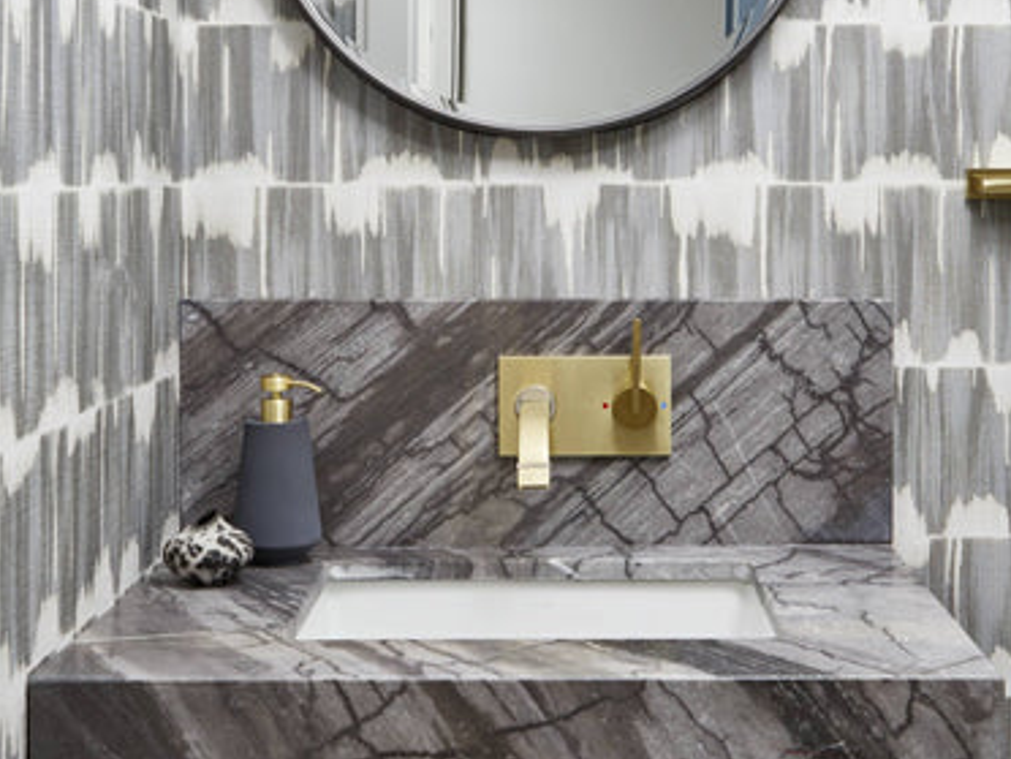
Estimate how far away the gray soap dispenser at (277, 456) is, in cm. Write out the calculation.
Opposite edges: (278, 372), (277, 562)
True size ≈ 19.1 cm
Size in pixels = √((278 - 277)² + (562 - 372)²) = 190 px
Focal length ≈ 1880 px
Distance = focal length · true size / size in pixels = 1880 · 19.1 / 190 = 189.0 cm
